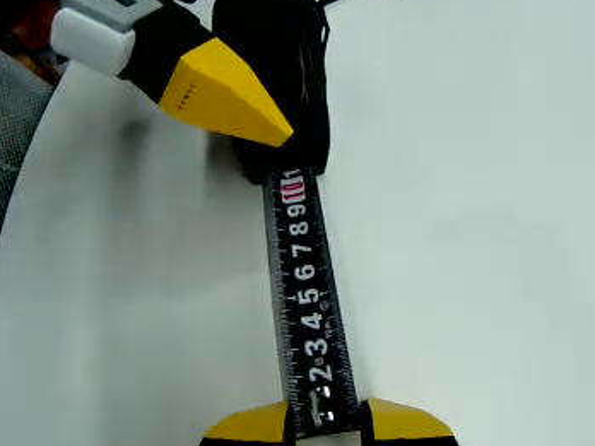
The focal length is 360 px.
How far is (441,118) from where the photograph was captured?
0.183 meters

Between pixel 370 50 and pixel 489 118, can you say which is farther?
pixel 370 50

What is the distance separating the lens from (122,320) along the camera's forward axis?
151mm

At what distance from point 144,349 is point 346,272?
0.095 meters

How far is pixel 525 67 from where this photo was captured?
0.659 feet

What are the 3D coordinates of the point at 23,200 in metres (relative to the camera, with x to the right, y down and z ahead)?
(-0.195, -0.017, 0.203)

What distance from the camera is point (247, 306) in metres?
0.147

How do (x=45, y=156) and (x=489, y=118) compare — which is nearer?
(x=489, y=118)

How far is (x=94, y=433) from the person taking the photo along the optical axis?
12.5 cm

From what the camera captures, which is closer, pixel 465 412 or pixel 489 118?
pixel 465 412

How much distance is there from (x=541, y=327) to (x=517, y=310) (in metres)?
0.014

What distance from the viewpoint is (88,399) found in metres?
0.133

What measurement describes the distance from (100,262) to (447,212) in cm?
17.3

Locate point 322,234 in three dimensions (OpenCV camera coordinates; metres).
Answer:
(0.010, 0.005, 0.148)

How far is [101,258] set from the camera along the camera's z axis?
169mm

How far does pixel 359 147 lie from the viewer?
17.9 centimetres
